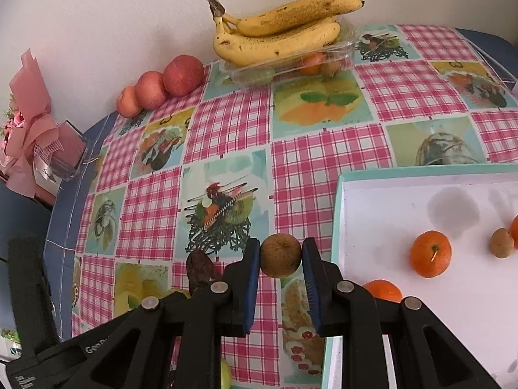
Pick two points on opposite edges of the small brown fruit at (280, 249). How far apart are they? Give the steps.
True size ≈ 2.6 cm
Opposite edges: (280, 233), (280, 278)
Size in pixels = 278 - 233 = 45 px
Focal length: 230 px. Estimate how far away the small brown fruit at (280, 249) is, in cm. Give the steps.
Distance from the camera = focal length × true size / size in pixels = 230 × 2.6 / 45 = 13.3 cm
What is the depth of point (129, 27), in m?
0.303
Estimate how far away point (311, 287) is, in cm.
8.7
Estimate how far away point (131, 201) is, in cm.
29.5
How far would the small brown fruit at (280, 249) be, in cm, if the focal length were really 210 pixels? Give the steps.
Distance from the camera = focal length × true size / size in pixels = 210 × 2.6 / 45 = 12.1 cm
